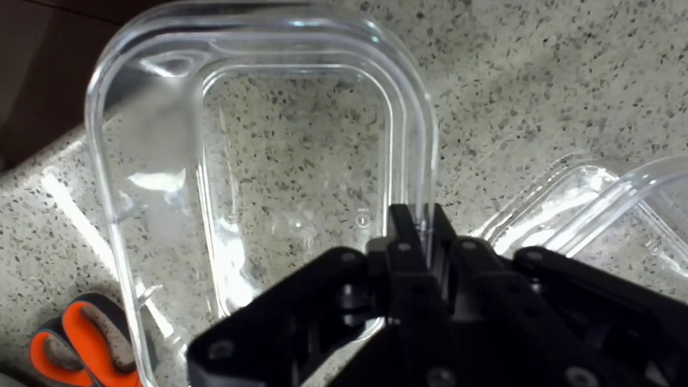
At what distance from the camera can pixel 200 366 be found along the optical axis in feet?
0.258

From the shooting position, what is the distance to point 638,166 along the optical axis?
0.763 feet

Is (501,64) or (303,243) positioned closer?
(501,64)

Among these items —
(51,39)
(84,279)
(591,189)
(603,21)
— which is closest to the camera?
(603,21)

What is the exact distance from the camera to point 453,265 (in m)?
0.130

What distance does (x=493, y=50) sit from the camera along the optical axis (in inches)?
8.62

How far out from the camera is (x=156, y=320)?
265 mm

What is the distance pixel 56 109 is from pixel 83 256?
18.7 cm

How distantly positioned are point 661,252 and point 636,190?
0.150 ft

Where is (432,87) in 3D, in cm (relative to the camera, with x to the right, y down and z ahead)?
(4.9, -6.1, 22.5)

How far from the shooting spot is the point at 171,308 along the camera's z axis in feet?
0.866

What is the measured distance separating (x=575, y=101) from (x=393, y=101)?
0.343 ft

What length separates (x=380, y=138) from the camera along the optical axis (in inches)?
9.18

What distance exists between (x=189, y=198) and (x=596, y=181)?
0.248 metres

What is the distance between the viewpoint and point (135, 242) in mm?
253

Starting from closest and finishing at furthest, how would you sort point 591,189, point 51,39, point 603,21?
point 603,21
point 591,189
point 51,39

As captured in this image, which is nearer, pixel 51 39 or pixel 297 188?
pixel 297 188

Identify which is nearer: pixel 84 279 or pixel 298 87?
pixel 298 87

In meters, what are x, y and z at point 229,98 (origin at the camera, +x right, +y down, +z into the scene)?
(-0.068, -0.056, 0.230)

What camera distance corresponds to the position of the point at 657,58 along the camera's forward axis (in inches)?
8.56

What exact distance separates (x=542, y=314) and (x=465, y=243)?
0.143 feet

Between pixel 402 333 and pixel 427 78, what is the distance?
17.4 centimetres

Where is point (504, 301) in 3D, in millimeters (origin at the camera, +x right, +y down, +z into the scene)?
(37, 26, 94)
